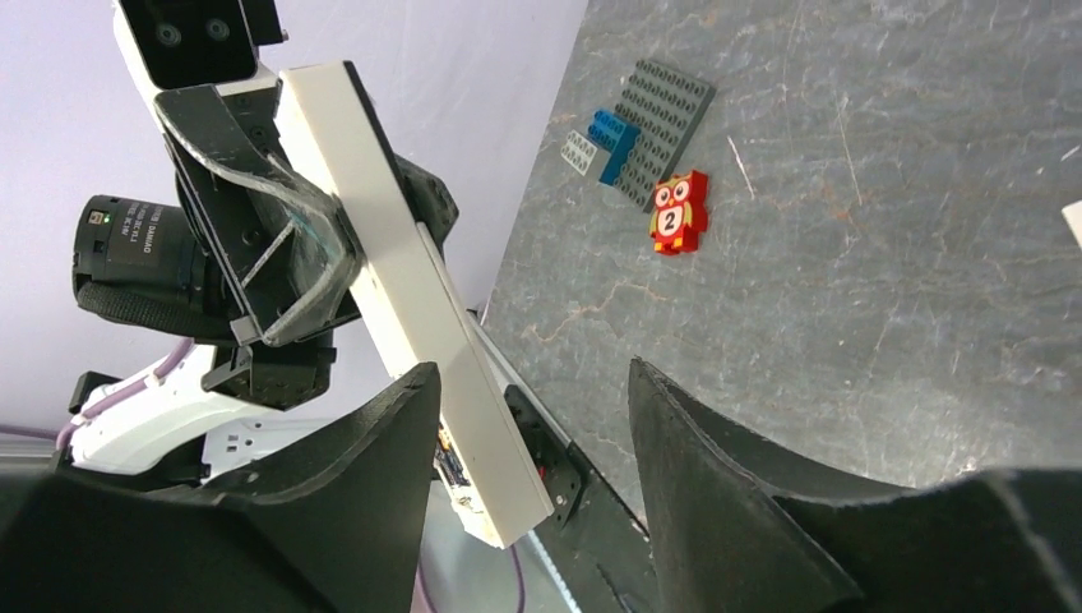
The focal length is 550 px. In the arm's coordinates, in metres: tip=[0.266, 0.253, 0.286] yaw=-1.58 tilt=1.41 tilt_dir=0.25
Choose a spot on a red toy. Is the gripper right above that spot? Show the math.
Red toy: at (678, 220)
Where the gripper would land: (975, 444)
Offset right in the picture ≈ -0.164 m
Offset up in the picture ≈ 0.212 m
Picture right, in the arm's axes = (cos(yaw), sin(yaw)) = (cos(-1.58), sin(-1.58)) = (-0.009, -1.000)
Picture up, in the arm's axes = (-sin(yaw), cos(yaw)) = (1.000, -0.009)
Move = offset right × picture right + offset up × picture up = -0.164 × (-0.009, -1.000) + 0.212 × (1.000, -0.009) = (0.213, 0.162) m
Target = tip + move = (0.266, 0.253) + (0.213, 0.162) = (0.479, 0.415) m
Length of the move = √(0.213² + 0.162²) = 0.268 m
Lined up (within 0.02 m)? 0.268 ≥ 0.02, so no
